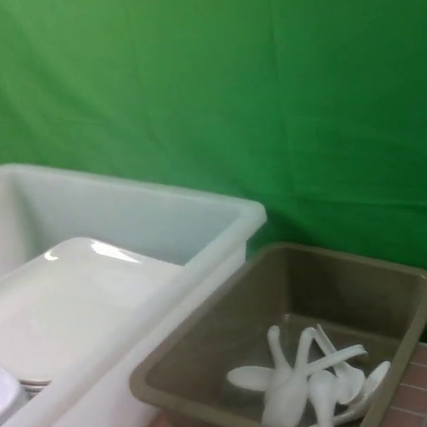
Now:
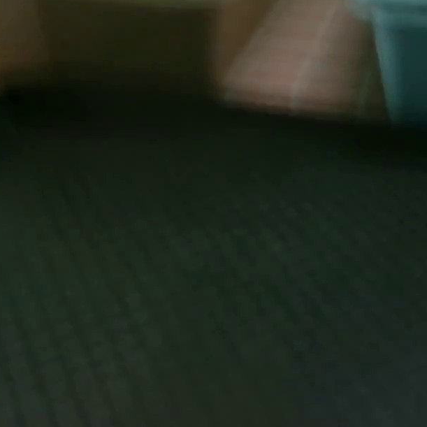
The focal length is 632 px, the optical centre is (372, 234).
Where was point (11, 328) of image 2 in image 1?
out of view
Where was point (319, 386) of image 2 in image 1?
out of view
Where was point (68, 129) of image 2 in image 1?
out of view
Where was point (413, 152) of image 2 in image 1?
out of view
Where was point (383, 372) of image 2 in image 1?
out of view
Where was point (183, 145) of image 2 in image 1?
out of view
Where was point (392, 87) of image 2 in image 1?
out of view
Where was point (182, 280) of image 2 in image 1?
out of view
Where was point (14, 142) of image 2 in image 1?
out of view
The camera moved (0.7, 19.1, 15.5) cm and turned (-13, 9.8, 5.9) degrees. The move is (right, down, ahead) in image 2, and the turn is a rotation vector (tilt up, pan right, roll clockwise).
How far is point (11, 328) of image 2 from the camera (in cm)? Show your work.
In image 1: out of view, so can't triangulate
Depth by eye ≈ 28.4 cm
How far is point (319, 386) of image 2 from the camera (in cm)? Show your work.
In image 1: out of view, so can't triangulate
Depth by eye ≈ 26.7 cm
